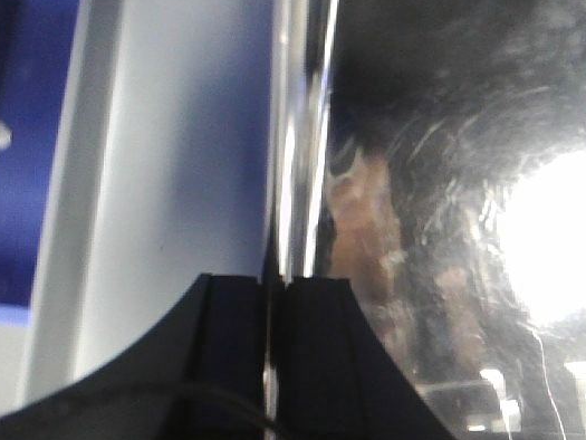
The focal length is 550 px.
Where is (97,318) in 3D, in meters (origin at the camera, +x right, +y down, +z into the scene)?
(-0.064, 0.033, 0.181)

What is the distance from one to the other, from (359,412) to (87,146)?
5.62 inches

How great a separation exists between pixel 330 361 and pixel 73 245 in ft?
0.386

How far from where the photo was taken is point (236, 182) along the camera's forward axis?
18.5cm

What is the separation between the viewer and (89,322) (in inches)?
7.13

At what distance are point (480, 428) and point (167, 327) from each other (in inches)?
4.68

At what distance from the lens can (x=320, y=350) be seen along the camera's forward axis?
0.089 m

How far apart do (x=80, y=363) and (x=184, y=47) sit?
0.372ft

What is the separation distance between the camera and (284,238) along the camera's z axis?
165 mm

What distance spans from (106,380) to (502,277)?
135 millimetres

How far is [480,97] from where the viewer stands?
6.80 inches

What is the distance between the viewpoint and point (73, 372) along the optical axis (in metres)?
0.177

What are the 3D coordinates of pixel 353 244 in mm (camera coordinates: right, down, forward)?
(18, 7, 170)

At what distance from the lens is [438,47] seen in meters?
0.172

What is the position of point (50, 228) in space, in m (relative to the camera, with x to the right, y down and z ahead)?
(-0.074, 0.003, 0.165)

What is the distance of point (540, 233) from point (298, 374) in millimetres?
118

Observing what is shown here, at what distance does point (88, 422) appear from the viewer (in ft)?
0.206

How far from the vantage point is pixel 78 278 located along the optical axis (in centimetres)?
17.8
